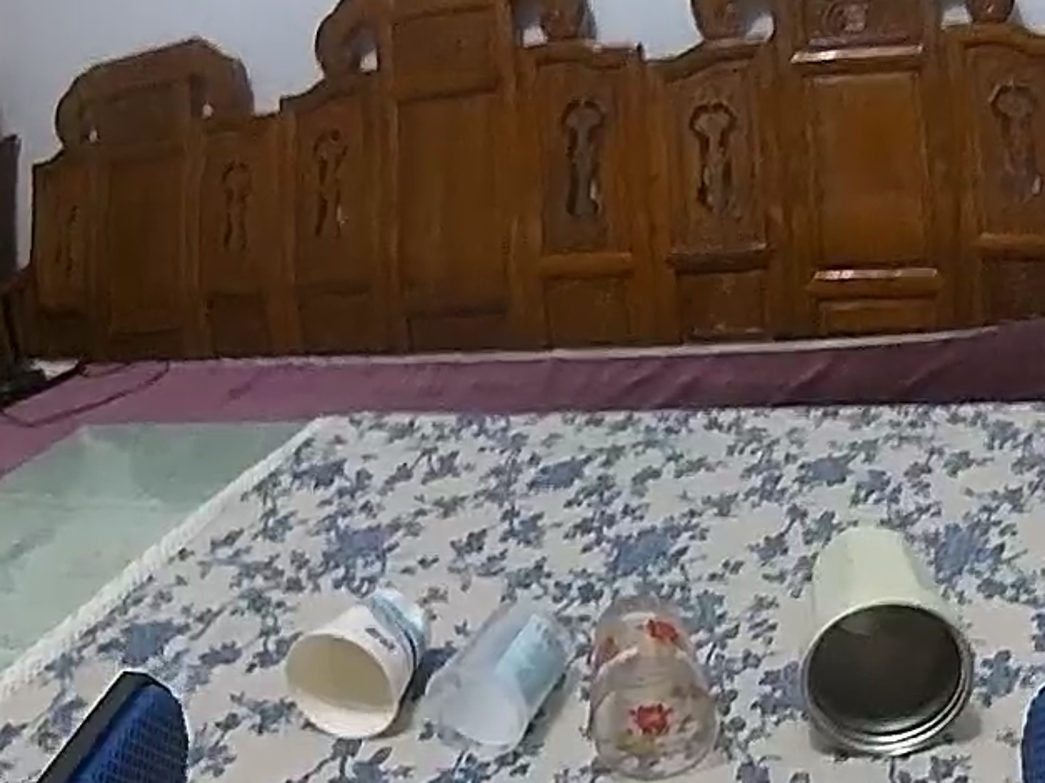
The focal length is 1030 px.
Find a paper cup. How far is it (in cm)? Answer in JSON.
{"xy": [344, 672], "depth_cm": 55.9}
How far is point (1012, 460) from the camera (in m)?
0.821
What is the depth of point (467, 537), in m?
0.806
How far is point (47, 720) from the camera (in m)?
0.585
